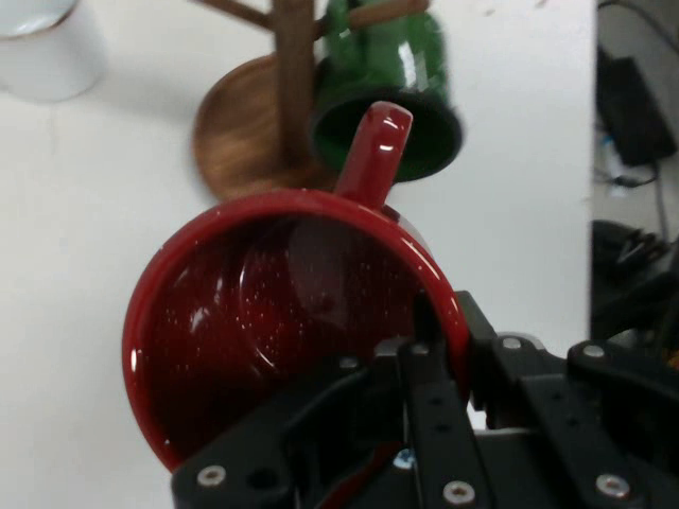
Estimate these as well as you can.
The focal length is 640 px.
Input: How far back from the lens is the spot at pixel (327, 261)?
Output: 22.9 centimeters
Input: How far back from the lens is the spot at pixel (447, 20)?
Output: 52.0 centimeters
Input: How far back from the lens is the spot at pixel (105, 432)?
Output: 39.8 centimeters
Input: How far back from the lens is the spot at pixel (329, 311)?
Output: 23.8 centimeters
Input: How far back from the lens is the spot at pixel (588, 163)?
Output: 48.8 centimeters
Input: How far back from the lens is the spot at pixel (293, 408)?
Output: 13.0 centimeters
